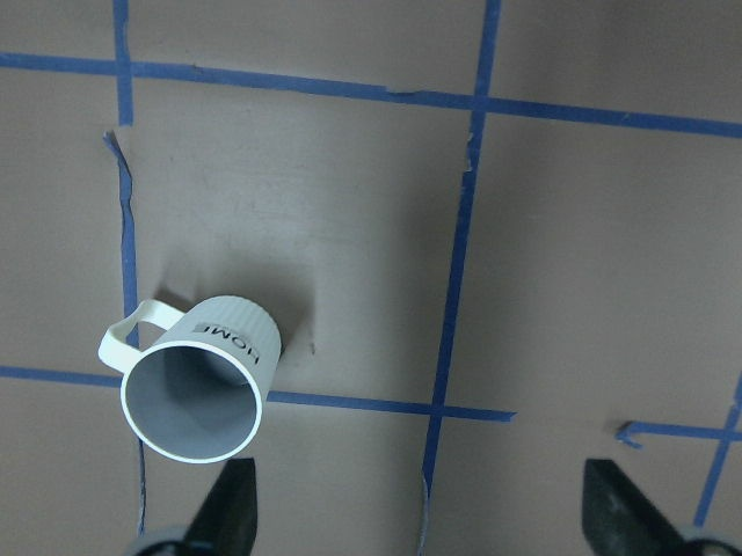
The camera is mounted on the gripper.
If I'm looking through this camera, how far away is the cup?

34 cm

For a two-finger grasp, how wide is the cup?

8 cm

